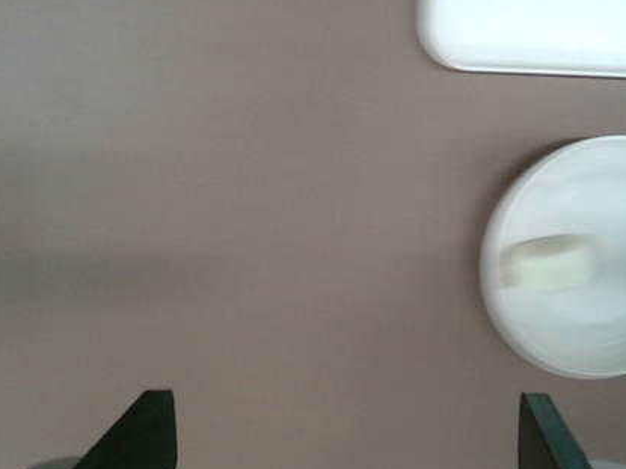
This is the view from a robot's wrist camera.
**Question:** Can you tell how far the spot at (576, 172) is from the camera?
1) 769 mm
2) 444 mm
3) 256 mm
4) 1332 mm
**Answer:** 2

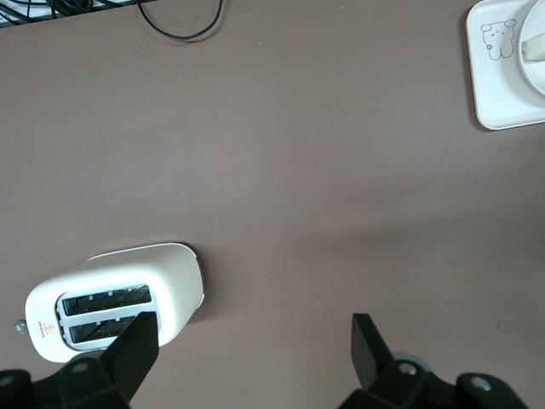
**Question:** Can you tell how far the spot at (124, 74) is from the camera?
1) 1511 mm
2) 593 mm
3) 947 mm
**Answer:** 2

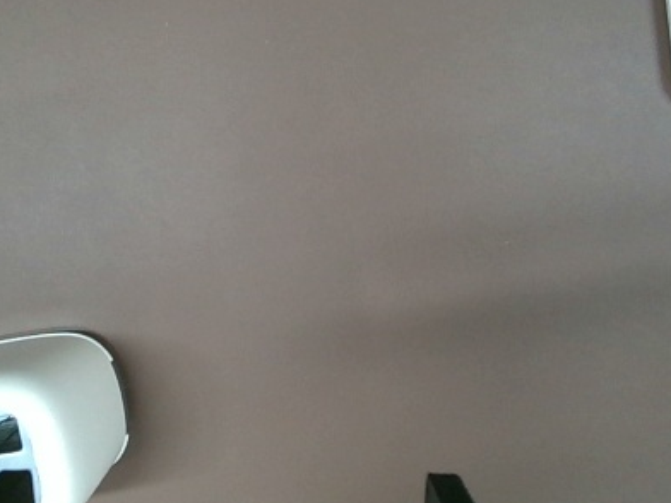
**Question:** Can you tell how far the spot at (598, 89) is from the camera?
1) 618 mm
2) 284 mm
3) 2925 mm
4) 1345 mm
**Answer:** 1

